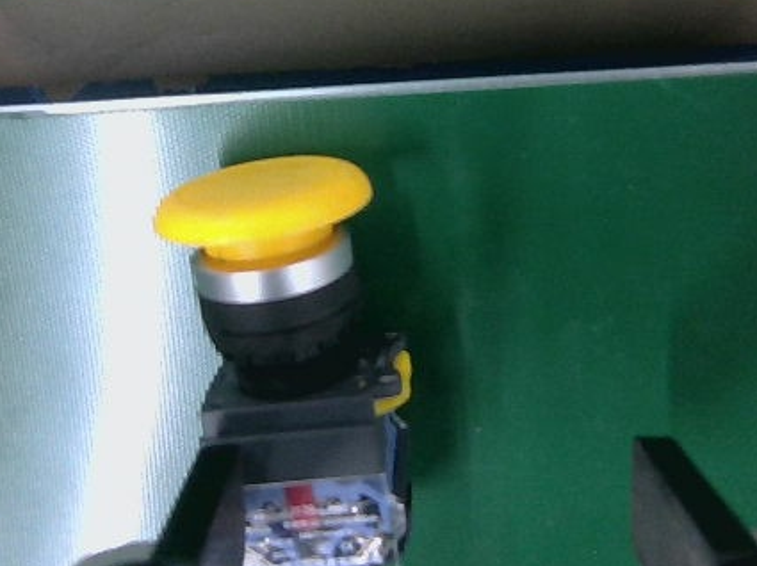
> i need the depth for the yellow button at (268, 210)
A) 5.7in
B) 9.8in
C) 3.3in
A
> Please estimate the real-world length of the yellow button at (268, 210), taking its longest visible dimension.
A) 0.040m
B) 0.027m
A
